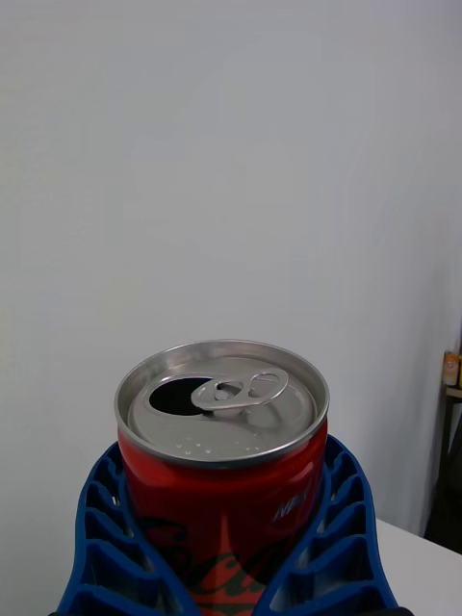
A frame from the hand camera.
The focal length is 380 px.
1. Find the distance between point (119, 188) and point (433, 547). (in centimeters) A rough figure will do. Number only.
69
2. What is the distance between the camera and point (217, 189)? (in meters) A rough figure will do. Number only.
0.30
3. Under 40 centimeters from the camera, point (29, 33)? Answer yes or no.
Yes
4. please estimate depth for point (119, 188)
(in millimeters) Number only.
229
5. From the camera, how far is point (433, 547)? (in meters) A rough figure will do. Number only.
0.58
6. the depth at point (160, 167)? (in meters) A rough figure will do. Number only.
0.25
